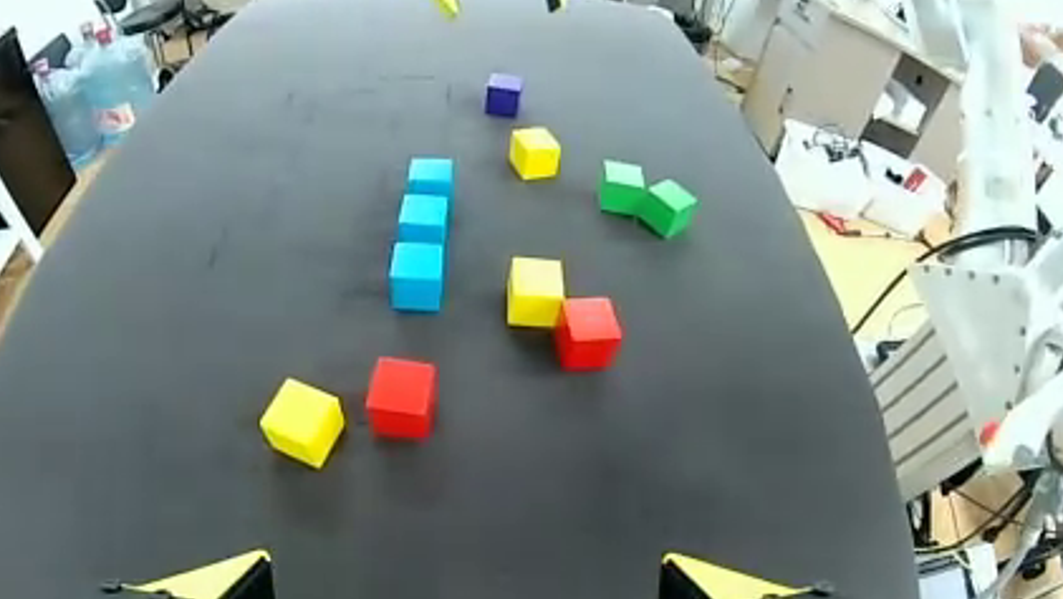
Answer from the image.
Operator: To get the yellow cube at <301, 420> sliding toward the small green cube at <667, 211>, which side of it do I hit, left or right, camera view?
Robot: Left
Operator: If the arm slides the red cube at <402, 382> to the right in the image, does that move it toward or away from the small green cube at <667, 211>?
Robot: Toward
